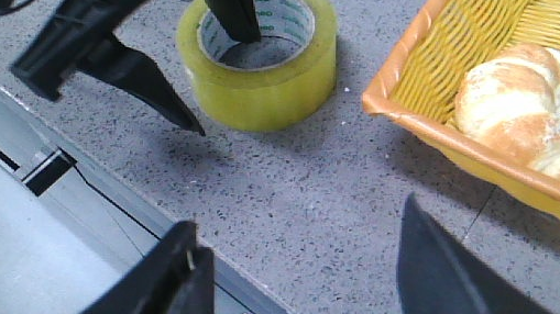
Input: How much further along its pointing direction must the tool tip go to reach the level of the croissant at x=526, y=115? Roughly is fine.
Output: 0.17 m
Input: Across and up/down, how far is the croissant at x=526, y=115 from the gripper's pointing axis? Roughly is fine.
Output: 0.12 m right and 0.04 m down
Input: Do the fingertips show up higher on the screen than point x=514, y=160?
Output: no
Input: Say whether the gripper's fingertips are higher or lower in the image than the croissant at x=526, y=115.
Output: lower
